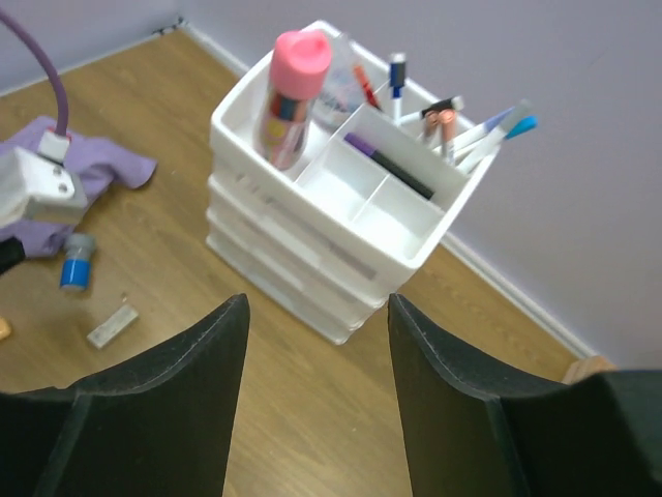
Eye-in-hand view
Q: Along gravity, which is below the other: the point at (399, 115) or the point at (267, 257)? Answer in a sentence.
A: The point at (267, 257) is lower.
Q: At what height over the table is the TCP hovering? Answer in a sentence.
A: The tips are 37.3 cm up.
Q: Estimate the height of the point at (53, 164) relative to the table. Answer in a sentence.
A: Its height is 21.4 cm.
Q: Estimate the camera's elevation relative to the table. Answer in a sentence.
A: The camera is at 50.9 cm.
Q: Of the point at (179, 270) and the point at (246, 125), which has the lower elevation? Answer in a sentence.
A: It's the point at (179, 270).
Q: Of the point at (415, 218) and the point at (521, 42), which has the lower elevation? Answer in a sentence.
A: The point at (415, 218) is lower.
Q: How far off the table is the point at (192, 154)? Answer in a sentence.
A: Its height is 0.0 cm.
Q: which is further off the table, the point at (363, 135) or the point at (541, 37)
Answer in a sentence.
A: It's the point at (541, 37).
